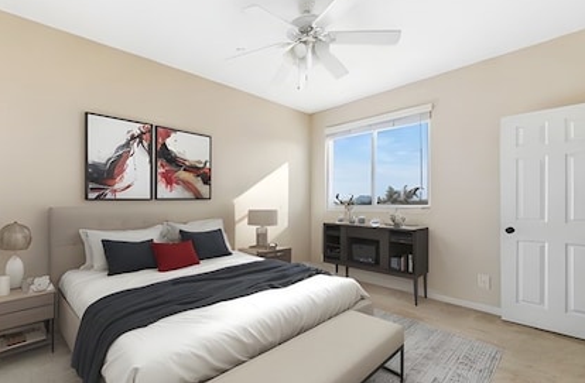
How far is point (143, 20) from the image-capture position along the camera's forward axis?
2.52 metres

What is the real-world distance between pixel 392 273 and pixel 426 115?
204 cm

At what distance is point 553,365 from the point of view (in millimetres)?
2559

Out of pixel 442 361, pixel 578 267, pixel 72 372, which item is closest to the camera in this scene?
pixel 72 372

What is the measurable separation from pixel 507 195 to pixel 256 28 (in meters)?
2.99

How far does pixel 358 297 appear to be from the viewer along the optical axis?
2666 mm

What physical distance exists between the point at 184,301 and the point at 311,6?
7.90ft

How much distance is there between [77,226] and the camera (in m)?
2.52

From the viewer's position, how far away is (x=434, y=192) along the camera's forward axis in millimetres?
4100

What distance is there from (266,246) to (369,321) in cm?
220

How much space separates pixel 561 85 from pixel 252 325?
3674mm

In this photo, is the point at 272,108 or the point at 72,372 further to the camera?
the point at 272,108

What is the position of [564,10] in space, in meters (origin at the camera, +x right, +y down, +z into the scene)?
(2.13, -1.45, 2.92)

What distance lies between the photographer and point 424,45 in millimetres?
3317

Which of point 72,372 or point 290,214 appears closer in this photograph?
point 72,372

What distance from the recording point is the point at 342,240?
444 cm

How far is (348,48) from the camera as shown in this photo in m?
3.28

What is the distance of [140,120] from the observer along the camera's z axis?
3.11m

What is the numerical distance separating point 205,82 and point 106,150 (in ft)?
5.15

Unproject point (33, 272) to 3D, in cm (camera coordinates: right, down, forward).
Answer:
(-233, 72, 230)

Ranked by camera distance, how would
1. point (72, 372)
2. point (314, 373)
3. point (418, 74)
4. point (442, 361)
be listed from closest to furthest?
point (314, 373), point (72, 372), point (442, 361), point (418, 74)

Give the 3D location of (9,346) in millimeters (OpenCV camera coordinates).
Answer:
(-2124, 1161, 1858)

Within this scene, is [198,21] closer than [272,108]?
Yes
